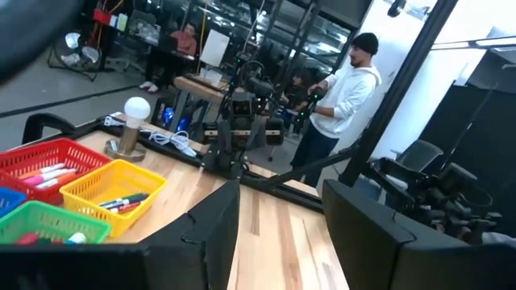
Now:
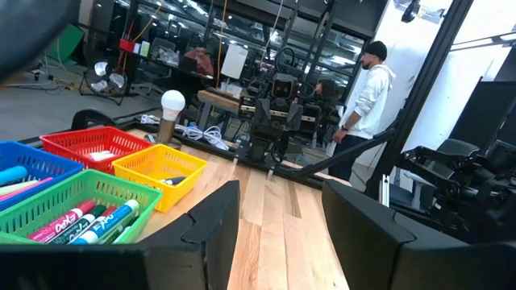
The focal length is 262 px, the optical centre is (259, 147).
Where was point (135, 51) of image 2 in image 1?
[112, 24]
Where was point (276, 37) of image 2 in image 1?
[264, 18]
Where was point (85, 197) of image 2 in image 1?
[27, 230]
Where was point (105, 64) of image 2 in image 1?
[77, 35]
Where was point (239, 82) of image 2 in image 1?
[220, 69]
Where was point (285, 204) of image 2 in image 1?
[246, 216]
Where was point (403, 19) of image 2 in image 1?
[389, 13]
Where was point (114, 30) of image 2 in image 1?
out of view
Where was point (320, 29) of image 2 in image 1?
[307, 15]
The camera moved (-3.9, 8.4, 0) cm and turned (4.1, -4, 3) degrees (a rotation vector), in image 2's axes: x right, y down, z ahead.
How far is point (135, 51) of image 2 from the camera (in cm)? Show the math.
Same point in image 1: (112, 24)
Lens distortion: small
With the camera's turn undone = (112, 24) rotated by (-4.1, 4, -3) degrees = (134, 57)
Parallax in y = 57 - 51 = 6 px, too small to triangulate
Depth ~ 410.3 cm
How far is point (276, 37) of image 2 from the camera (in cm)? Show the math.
Same point in image 1: (264, 18)
Lens distortion: small
With the camera's turn undone = (264, 18) rotated by (-4.1, 4, -3) degrees = (276, 40)
Parallax in y = 40 - 37 = 3 px, too small to triangulate
Depth ~ 451.1 cm
